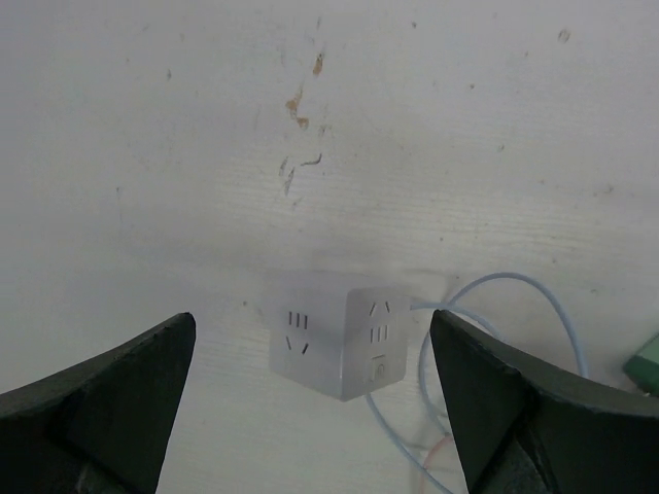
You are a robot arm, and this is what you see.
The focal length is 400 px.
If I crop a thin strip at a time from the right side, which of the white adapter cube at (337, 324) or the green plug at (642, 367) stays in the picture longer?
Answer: the white adapter cube
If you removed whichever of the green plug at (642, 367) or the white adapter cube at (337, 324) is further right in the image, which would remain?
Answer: the white adapter cube
